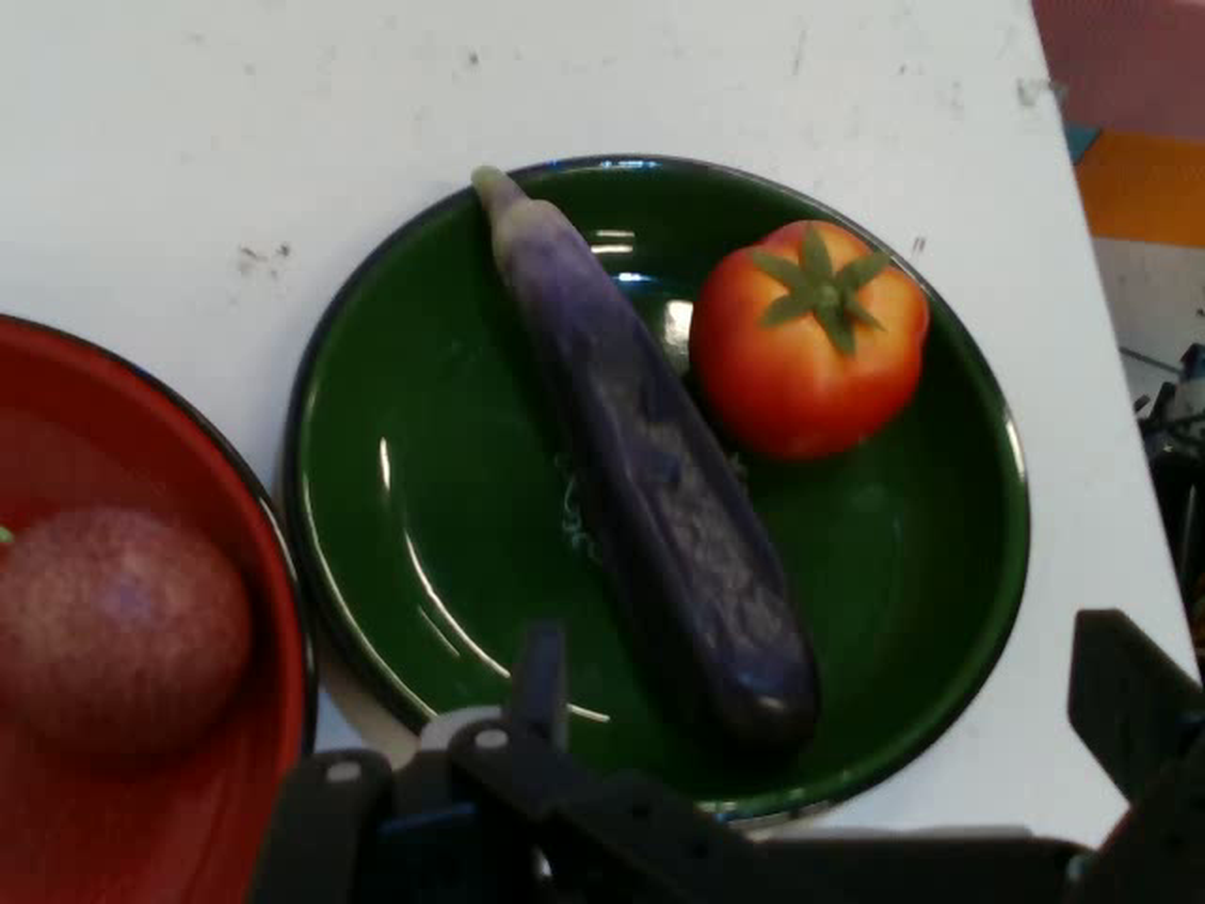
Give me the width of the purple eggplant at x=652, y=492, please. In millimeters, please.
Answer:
45 mm
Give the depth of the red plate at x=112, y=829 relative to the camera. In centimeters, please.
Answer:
30.2 cm
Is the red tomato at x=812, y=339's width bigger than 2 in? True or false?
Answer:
true
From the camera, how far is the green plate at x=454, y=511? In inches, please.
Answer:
14.1 in
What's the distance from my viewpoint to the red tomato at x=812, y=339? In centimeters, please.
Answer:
33.5 cm
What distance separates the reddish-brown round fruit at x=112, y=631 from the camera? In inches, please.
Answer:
10.8 in
